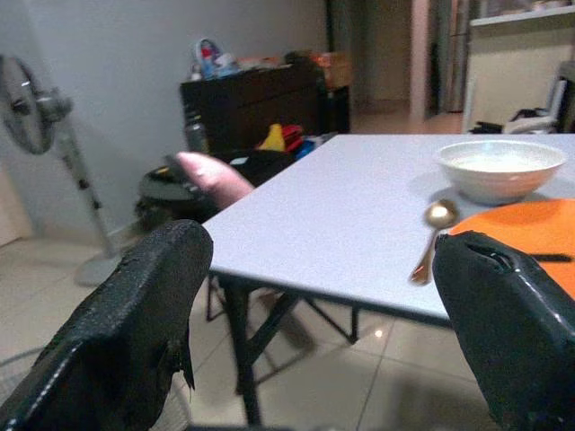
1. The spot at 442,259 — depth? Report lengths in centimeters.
Looks like 10 cm.
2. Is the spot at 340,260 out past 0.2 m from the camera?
Yes
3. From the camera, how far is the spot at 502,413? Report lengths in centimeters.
The depth is 7 cm.
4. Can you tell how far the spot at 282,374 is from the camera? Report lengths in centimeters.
About 105 cm from the camera.
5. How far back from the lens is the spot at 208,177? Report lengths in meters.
Roughly 0.96 m from the viewpoint.
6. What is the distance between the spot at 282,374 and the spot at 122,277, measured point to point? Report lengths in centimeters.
Around 108 cm, point to point.
